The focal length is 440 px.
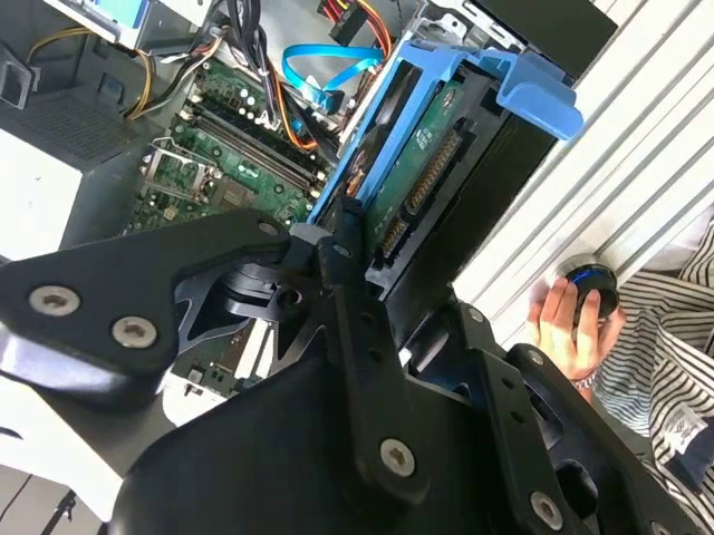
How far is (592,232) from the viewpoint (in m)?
0.510

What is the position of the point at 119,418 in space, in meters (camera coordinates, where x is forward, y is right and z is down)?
(0.065, -0.035, 0.023)

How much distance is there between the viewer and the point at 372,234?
0.136 metres

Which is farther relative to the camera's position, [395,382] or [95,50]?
[95,50]

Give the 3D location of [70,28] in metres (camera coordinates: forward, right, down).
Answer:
(0.365, -0.237, -0.198)

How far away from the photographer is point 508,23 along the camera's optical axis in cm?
26.1

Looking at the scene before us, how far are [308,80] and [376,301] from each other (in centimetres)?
33.9

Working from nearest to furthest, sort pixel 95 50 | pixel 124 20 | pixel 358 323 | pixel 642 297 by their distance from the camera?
pixel 358 323
pixel 124 20
pixel 95 50
pixel 642 297

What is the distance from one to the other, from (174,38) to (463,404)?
360mm

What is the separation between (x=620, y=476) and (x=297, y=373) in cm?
6.7

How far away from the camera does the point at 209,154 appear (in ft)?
1.533

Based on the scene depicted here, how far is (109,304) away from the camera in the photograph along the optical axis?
0.228 ft

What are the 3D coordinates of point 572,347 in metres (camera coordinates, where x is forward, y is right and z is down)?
(0.504, 0.250, 0.094)

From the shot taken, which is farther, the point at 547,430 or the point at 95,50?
the point at 95,50

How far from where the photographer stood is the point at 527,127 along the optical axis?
0.353ft

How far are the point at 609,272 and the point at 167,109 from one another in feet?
1.704

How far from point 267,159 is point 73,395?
1.384 feet

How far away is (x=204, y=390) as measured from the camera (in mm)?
422

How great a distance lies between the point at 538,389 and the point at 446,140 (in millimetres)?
67

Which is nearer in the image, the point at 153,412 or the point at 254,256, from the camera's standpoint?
the point at 153,412

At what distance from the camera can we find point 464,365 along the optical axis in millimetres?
105

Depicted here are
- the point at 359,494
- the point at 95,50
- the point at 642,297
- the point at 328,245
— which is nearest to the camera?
the point at 359,494

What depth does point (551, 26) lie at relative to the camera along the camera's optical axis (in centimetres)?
26.0
